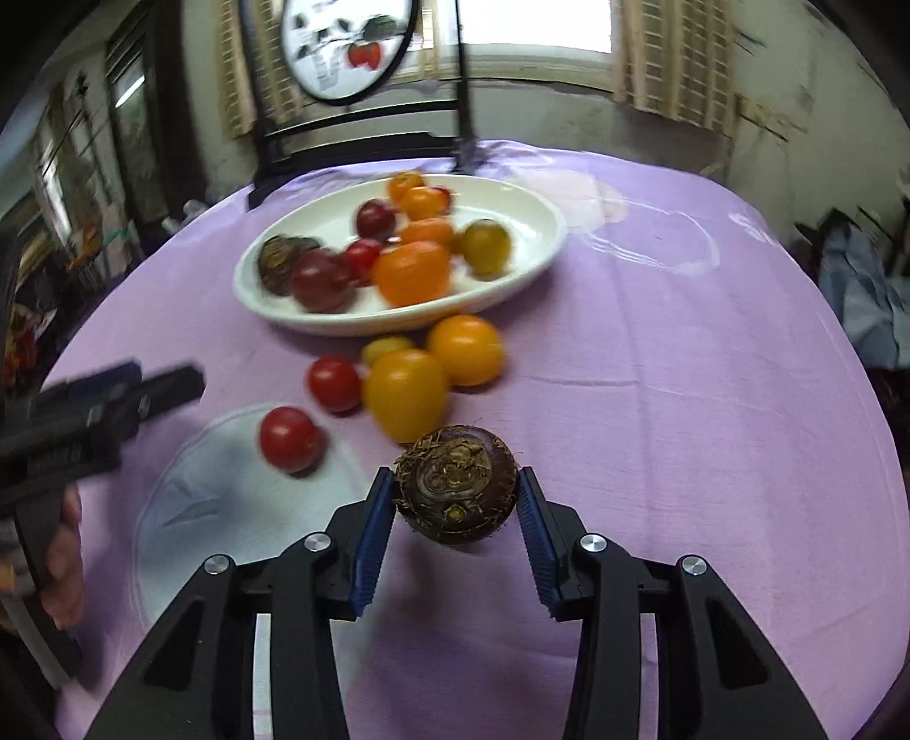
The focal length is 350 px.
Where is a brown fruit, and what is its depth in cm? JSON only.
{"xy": [456, 492], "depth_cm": 10.3}
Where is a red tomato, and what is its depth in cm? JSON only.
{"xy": [292, 443], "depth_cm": 14.0}
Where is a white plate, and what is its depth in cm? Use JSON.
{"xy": [532, 219], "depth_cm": 26.4}
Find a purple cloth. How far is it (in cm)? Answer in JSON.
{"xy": [683, 391], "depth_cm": 16.6}
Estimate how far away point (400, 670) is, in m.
0.10
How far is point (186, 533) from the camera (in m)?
0.13
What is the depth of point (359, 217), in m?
0.25
